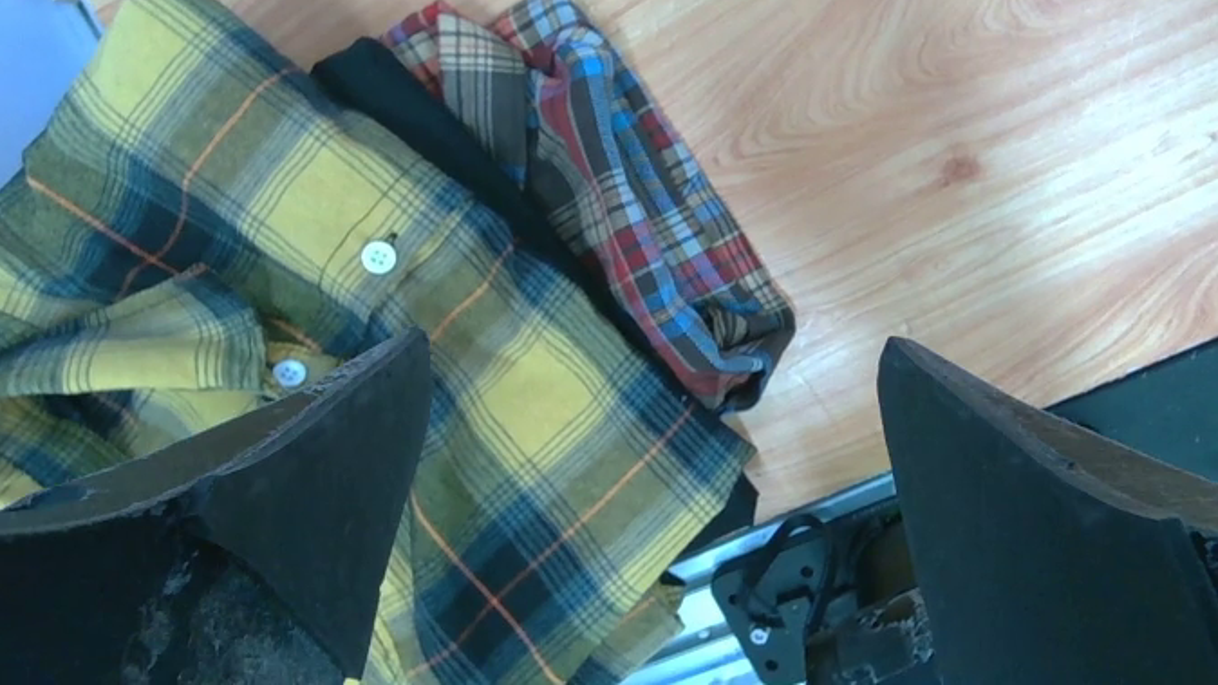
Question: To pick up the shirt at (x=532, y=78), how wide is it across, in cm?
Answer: 6.9cm

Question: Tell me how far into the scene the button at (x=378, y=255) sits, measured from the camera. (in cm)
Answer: 29.7cm

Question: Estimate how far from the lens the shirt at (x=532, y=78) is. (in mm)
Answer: 343mm

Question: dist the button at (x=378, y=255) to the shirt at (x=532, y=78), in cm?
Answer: 10.4cm

